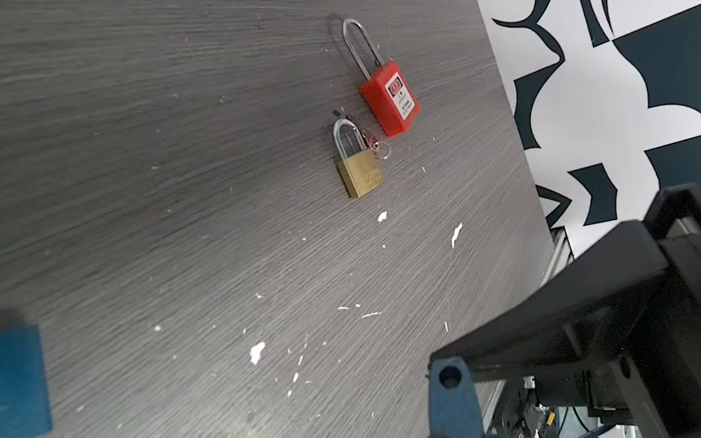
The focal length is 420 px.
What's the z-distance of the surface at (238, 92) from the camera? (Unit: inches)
About 10.5 inches.

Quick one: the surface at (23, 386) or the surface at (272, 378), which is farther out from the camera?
The surface at (272, 378).

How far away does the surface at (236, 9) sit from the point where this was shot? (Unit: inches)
About 11.0 inches.

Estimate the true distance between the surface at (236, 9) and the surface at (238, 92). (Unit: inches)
About 2.0 inches.

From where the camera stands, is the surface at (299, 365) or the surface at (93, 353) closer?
The surface at (93, 353).

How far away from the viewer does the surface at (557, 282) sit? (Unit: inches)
About 4.7 inches.

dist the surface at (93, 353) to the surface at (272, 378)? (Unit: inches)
About 3.2 inches.

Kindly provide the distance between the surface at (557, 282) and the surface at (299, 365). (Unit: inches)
About 7.0 inches.

